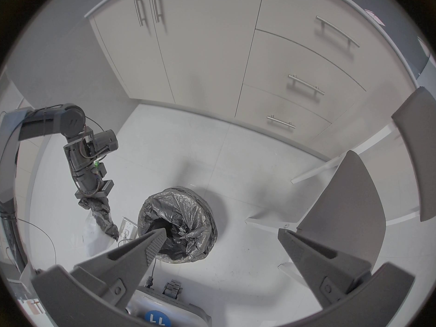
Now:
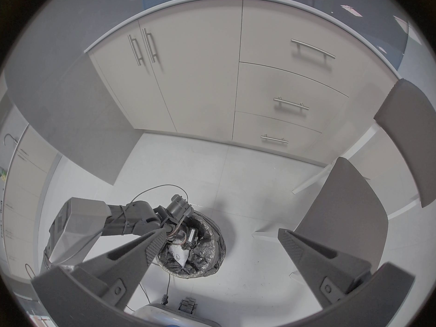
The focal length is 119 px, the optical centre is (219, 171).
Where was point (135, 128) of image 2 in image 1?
[130, 98]
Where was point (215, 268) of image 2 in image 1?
[205, 253]
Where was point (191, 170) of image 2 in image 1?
[187, 146]
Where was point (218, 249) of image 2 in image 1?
[209, 234]
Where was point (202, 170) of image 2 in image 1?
[199, 147]
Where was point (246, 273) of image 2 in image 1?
[235, 260]
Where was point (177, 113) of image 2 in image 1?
[178, 82]
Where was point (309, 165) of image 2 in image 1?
[311, 156]
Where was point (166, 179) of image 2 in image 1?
[159, 154]
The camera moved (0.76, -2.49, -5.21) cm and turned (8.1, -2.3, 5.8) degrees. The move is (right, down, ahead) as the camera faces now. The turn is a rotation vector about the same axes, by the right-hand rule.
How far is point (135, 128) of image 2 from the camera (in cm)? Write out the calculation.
In image 1: (130, 98)
Lens distortion: too large to triangulate
Depth by eye ≈ 81.0 cm
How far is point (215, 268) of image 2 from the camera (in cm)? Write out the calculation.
In image 1: (205, 253)
Lens distortion: too large to triangulate
Depth by eye ≈ 35.6 cm
